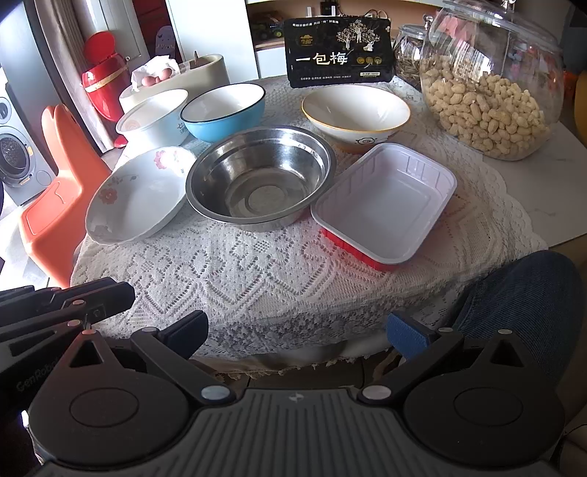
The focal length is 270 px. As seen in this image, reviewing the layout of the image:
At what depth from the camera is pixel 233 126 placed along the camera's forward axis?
1.191 ft

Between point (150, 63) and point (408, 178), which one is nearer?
point (408, 178)

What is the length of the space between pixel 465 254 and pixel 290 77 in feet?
1.642

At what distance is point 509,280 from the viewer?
217mm

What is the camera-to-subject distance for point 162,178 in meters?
0.382

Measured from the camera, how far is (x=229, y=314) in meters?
0.258

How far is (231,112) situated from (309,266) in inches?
13.04

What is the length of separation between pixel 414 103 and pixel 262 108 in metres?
0.308

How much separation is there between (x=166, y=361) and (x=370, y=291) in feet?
0.720

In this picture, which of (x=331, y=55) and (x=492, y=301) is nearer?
(x=492, y=301)

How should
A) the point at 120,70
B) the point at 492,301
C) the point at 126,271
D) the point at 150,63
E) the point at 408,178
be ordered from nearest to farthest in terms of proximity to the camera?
the point at 492,301
the point at 126,271
the point at 408,178
the point at 150,63
the point at 120,70

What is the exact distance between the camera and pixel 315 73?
0.510m

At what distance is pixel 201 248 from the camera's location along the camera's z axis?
0.306m

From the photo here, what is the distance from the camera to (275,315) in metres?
0.255

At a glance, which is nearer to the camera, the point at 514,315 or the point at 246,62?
the point at 514,315

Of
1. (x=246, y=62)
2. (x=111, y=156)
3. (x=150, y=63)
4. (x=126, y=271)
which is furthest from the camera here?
(x=246, y=62)

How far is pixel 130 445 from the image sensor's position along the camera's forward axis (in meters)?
0.034

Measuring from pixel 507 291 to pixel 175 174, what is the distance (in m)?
0.455

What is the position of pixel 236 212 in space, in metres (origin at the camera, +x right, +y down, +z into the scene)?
(-0.075, -0.043, 0.332)

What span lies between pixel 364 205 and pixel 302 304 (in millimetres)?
145

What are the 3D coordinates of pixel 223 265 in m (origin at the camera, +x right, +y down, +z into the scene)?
(-0.079, 0.020, 0.291)

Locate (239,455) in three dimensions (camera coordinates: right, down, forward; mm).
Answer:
(-10, 37, 37)

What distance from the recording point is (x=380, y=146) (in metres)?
0.328
